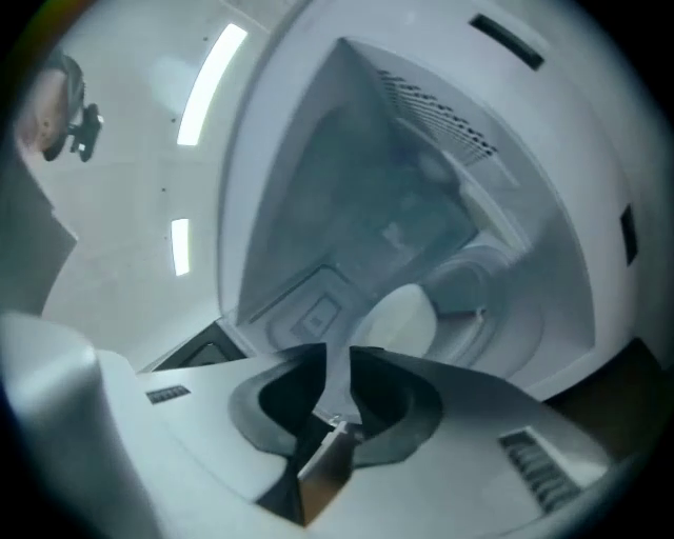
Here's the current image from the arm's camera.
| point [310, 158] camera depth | 7 cm |
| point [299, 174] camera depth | 8 cm |
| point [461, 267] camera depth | 19 cm |
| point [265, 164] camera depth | 6 cm |
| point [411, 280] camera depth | 32 cm |
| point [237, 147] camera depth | 6 cm |
